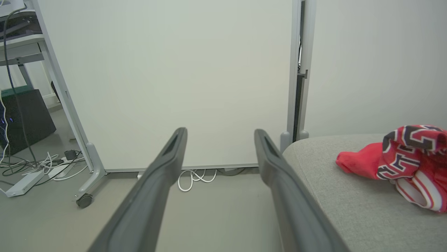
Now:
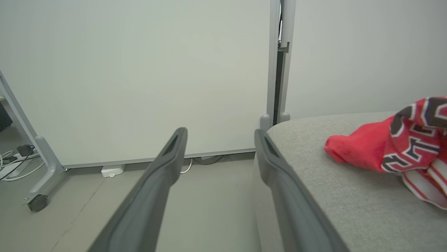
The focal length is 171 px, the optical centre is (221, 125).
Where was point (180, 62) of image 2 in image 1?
[213, 86]
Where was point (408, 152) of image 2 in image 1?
[394, 164]
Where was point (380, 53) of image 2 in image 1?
[394, 79]
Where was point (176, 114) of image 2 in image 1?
[206, 129]
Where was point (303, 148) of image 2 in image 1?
[319, 161]
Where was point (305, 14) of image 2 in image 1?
[322, 47]
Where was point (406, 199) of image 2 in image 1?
[397, 201]
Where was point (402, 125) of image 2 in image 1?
[389, 144]
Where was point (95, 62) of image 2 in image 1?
[145, 84]
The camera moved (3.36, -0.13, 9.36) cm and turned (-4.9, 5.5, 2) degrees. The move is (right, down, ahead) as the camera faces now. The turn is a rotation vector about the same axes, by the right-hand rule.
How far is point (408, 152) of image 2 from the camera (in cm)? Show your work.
Same point in image 1: (394, 164)
Lens distortion: too large to triangulate
Estimated depth ≈ 16.6 cm
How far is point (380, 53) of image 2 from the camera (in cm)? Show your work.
Same point in image 1: (394, 79)
Lens distortion: too large to triangulate
Estimated depth ≈ 57.7 cm
